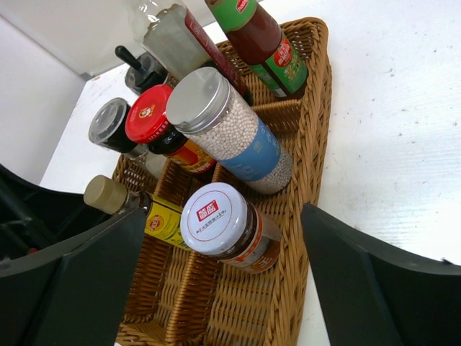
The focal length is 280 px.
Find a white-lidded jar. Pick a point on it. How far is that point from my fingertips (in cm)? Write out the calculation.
Where the fingertips would meet: at (222, 212), depth ≈ 14.9 cm
White-lidded jar: at (223, 226), depth ≈ 22.4 cm
Ahead = object depth - fingertip depth = 22.4 - 14.9 = 7.5 cm
Right of the fingertips ≈ -0.1 cm
Down from the fingertips ≈ 2.1 cm
Straight-line distance = sqrt(ahead^2 + right^2 + down^2) = sqrt(7.5^2 + (-0.1)^2 + 2.1^2) = 7.8 cm
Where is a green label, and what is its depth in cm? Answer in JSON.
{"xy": [233, 14], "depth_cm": 26.2}
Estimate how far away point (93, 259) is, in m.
0.096
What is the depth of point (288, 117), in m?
0.325
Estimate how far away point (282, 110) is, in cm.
31.2
